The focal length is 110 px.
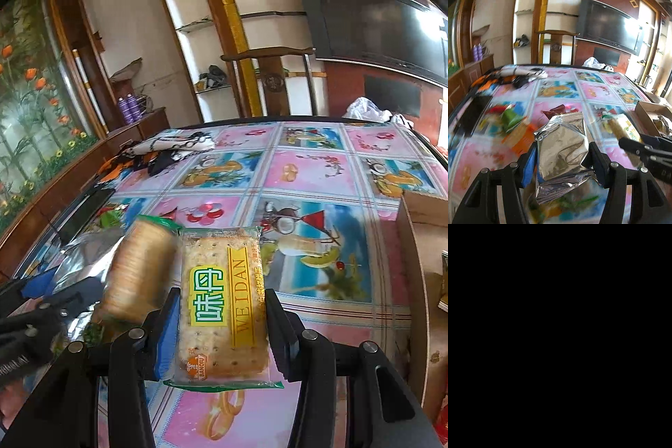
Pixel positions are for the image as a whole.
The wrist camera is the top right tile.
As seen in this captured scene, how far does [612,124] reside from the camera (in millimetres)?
150

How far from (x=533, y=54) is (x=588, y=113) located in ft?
4.222

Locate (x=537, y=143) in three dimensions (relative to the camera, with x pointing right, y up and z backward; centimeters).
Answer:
(-2.4, -3.3, -10.8)

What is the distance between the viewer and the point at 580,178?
85 mm

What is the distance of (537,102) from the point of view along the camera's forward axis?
0.933ft

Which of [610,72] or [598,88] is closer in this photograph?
[598,88]

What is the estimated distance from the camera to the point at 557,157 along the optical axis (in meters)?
0.095

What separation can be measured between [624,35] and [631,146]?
6.058 ft

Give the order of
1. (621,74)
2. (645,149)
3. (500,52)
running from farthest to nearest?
(500,52) > (621,74) > (645,149)

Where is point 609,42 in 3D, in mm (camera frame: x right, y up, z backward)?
(737, 1061, -1220)

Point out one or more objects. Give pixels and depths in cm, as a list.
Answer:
- green packet [511, 119]: 19.3 cm
- black slab [473, 114]: 21.7 cm
- orange pack [525, 138]: 15.4 cm
- dark red packet [554, 112]: 25.0 cm
- crumpled silver foil packet [563, 148]: 10.2 cm

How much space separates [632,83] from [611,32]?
4.124ft

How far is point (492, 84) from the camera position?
1.136ft

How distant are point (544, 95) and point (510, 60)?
1439 millimetres

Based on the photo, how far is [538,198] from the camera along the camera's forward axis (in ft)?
0.257

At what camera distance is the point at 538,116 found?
0.796ft

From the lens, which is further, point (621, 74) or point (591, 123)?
point (621, 74)

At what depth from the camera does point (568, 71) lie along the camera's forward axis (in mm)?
496
